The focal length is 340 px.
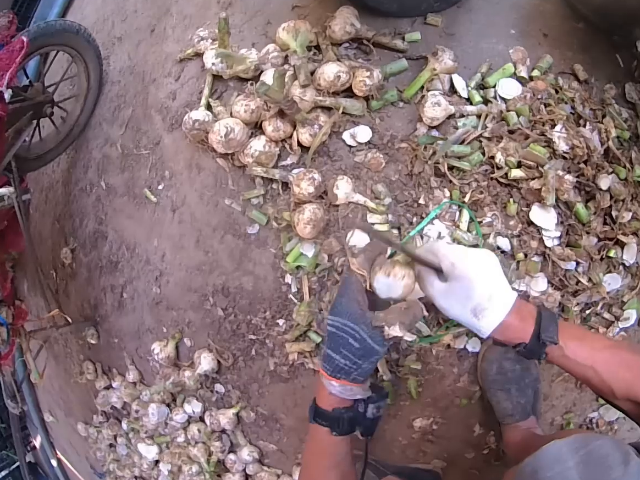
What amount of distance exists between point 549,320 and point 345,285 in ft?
0.739

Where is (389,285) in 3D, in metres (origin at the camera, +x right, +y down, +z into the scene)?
(0.073, 0.049, 0.355)

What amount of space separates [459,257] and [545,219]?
0.191 meters

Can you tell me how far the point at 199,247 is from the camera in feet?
2.062

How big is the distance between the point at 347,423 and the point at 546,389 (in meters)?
0.403

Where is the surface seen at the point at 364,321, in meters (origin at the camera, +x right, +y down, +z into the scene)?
(0.044, 0.083, 0.338)

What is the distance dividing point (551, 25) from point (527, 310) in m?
0.479

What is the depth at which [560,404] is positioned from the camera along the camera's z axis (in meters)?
0.461

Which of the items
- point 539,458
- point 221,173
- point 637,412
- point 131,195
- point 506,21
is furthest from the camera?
point 131,195

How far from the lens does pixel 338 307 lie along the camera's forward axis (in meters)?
0.357

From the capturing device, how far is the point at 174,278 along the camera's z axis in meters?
0.659

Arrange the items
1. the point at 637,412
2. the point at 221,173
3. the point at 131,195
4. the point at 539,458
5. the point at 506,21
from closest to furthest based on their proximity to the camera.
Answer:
the point at 539,458 < the point at 637,412 < the point at 506,21 < the point at 221,173 < the point at 131,195

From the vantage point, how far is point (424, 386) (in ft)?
1.765

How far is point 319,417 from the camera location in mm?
344

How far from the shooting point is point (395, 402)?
1.816 ft

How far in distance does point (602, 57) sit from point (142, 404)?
4.087 ft

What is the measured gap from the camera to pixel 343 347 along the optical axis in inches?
13.37

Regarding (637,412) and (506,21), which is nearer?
(637,412)

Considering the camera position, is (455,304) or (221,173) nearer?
(455,304)

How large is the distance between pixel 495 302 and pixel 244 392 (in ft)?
1.820

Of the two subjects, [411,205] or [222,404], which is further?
[222,404]

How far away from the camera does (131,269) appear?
0.703 metres

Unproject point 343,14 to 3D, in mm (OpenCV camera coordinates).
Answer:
(19, -340, 429)
